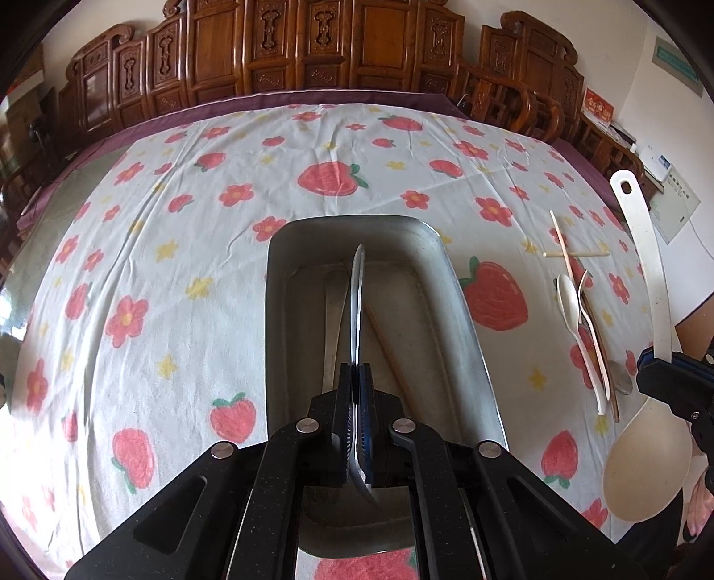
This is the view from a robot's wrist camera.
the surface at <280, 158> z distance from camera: 0.330 metres
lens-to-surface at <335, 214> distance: 0.273 metres
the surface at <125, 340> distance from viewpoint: 0.180 metres
